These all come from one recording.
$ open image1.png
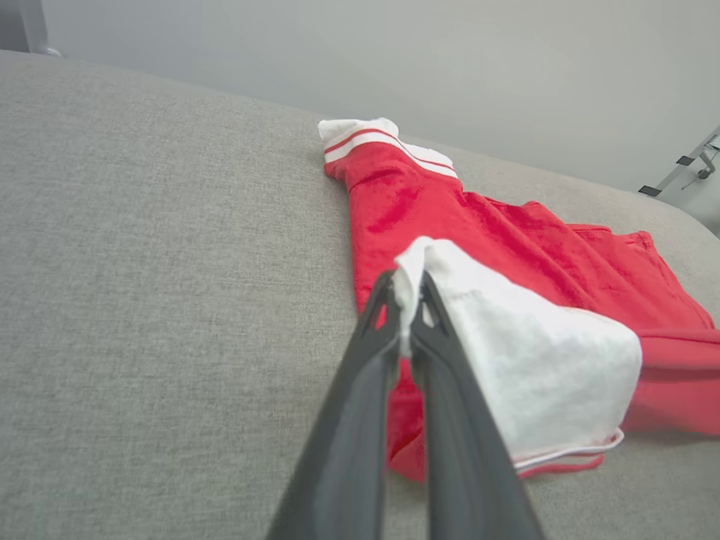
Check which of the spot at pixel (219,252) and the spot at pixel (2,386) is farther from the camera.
the spot at pixel (219,252)
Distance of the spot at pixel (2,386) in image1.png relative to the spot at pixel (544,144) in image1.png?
about 78.1 centimetres
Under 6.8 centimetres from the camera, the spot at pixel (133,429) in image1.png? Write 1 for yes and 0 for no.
0
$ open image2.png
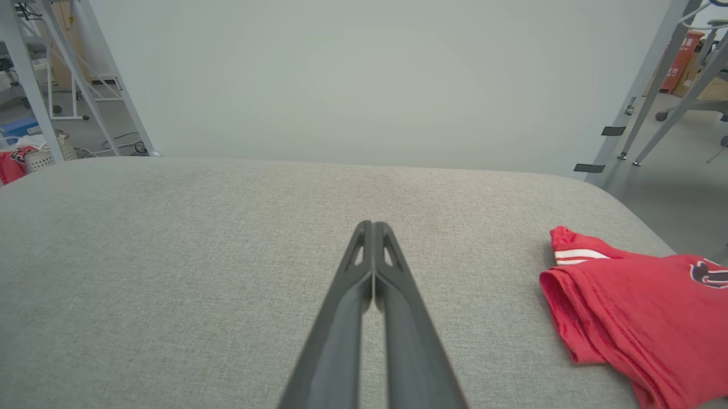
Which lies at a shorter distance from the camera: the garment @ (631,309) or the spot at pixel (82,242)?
the garment @ (631,309)
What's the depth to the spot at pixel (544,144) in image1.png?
about 67.4 centimetres
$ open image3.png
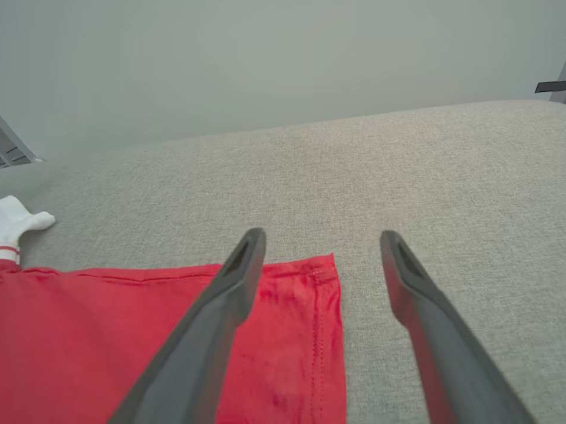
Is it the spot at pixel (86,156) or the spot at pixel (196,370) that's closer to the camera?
the spot at pixel (196,370)
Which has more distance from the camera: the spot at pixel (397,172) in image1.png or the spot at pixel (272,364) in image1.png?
the spot at pixel (397,172) in image1.png
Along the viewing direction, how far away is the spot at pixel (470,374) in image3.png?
about 5.5 centimetres
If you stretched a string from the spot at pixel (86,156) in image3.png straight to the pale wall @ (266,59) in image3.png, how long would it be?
about 32.5 centimetres
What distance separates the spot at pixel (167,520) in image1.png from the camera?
about 14.4 centimetres
